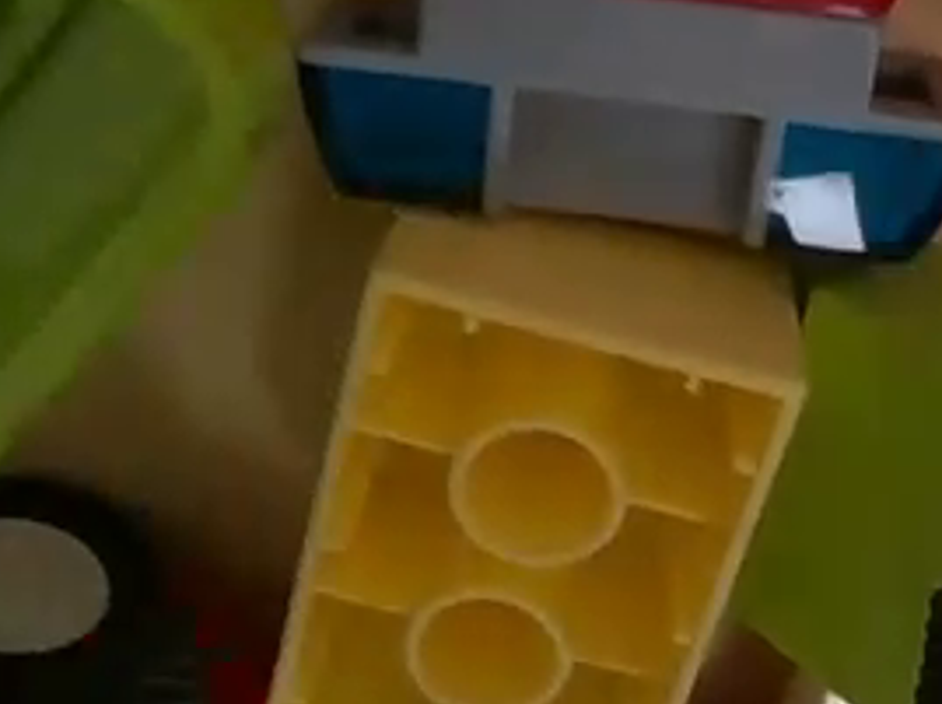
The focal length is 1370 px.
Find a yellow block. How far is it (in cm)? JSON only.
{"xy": [569, 411], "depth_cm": 9.6}
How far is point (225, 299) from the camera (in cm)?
12.6
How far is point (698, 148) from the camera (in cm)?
10.3
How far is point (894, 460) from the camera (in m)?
0.105
